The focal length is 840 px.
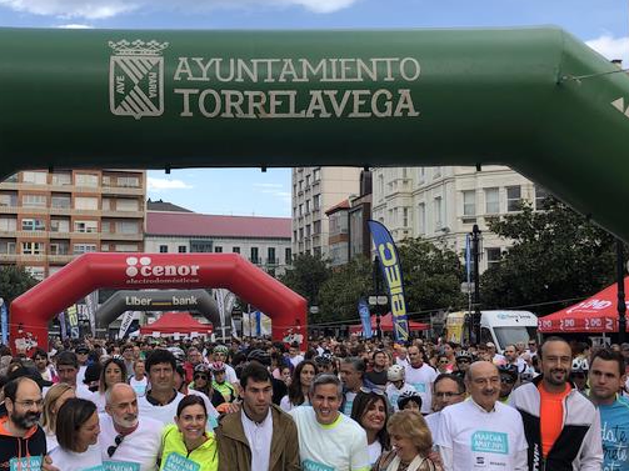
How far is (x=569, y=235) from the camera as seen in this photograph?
30.2 metres

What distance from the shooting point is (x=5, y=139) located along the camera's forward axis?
22.9 feet

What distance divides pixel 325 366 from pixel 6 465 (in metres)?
6.74

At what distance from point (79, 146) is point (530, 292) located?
2671 cm

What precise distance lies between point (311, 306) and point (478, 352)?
42.0 m

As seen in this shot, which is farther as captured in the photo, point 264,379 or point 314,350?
point 314,350

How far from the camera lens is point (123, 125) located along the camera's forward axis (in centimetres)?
703

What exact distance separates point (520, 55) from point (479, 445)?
359 cm

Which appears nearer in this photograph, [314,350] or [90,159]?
[90,159]

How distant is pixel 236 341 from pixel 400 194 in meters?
35.1

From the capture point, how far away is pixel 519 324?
26842mm

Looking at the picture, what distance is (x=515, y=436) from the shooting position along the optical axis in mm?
5127

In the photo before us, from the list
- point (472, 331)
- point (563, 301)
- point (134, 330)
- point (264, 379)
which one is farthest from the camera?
point (134, 330)

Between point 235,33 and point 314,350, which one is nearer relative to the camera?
point 235,33

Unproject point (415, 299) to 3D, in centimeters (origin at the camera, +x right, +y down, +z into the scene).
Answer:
(488, 309, 4109)

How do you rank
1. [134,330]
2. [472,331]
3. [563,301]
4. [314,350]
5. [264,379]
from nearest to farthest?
1. [264,379]
2. [314,350]
3. [472,331]
4. [563,301]
5. [134,330]

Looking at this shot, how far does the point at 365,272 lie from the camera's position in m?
50.4

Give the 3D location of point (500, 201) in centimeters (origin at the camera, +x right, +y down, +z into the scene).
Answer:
(1052, -191, 4839)

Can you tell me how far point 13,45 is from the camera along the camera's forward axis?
6863 millimetres

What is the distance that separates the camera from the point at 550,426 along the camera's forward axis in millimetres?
5394

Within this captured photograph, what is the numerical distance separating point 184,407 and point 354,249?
224 feet

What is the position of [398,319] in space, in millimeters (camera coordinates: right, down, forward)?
(1760, 1768, 17889)

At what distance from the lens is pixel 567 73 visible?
7197 mm
